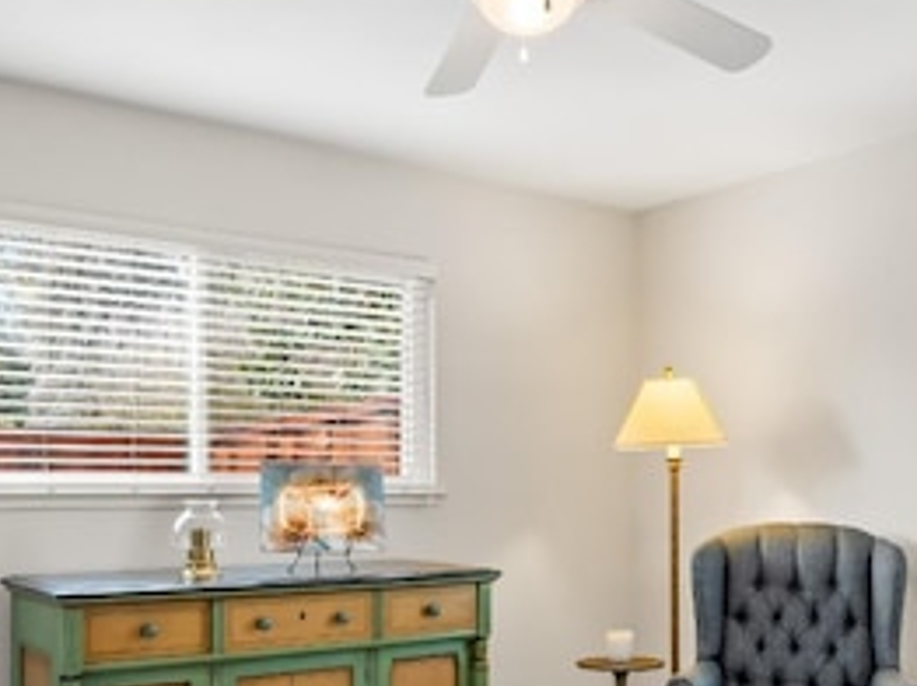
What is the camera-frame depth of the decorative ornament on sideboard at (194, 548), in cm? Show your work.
Opposite edges: (197, 501), (200, 584)
Actual size across the view ≈ 25.6 cm
Size in the image = sqrt((200 - 197)^2 + (584 - 501)^2) = 83 px
Focal length ≈ 1170 px
Distance from the camera = focal length * actual size / size in the image = 1170 * 25.6 / 83 = 360.9 cm
